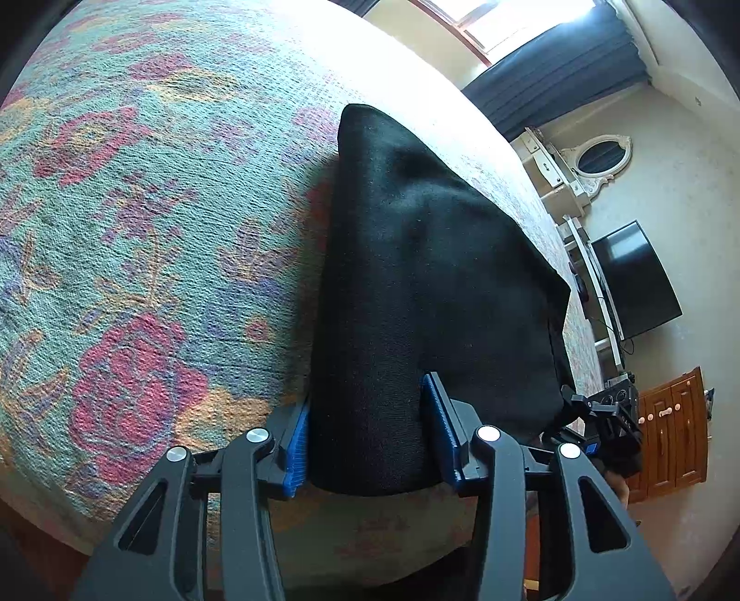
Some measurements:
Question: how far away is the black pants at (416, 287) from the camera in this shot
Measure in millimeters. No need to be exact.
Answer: 155

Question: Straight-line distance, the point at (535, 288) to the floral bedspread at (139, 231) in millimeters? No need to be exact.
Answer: 331

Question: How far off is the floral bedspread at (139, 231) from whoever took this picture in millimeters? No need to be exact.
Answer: 100

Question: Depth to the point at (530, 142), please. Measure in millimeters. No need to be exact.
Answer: 2060

